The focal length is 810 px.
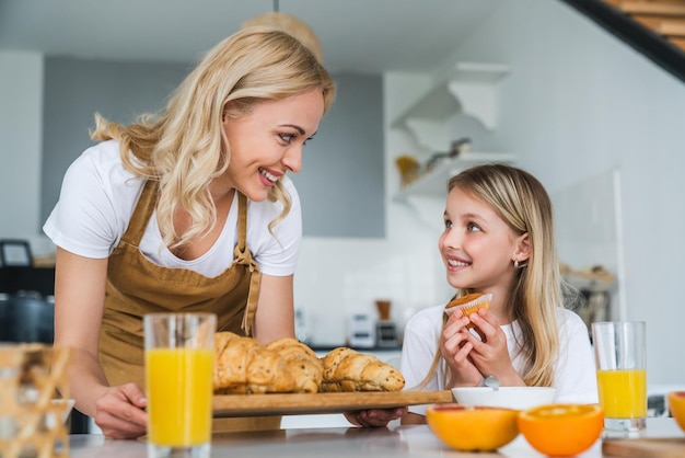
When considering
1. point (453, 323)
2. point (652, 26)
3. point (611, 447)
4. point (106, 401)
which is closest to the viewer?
point (611, 447)

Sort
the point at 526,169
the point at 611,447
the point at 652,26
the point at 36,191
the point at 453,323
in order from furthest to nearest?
the point at 36,191 → the point at 526,169 → the point at 652,26 → the point at 453,323 → the point at 611,447

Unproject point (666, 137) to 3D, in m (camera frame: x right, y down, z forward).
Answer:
(1.13, -0.32, 2.81)

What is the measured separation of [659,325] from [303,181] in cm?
285

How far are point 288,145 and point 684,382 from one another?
1.85 m

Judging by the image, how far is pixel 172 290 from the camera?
1.71m

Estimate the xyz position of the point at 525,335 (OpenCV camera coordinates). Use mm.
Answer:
(408, 238, 1802)

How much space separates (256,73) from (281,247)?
39cm

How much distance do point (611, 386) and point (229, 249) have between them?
0.93 meters

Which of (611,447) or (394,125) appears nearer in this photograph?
(611,447)

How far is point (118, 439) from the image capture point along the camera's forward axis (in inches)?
42.5

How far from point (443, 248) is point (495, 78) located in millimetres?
2835

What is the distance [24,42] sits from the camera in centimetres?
498

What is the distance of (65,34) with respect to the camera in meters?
4.87

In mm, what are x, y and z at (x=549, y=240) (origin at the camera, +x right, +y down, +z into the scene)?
(483, 27, 1884)

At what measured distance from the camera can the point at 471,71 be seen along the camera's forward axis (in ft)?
14.1

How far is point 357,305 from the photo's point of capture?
5.25 metres

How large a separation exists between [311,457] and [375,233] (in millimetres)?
4532

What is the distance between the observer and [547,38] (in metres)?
3.88

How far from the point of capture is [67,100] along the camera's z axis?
511 centimetres

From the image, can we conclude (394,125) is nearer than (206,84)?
No

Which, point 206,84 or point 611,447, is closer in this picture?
point 611,447

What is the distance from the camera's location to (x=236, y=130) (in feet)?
5.23
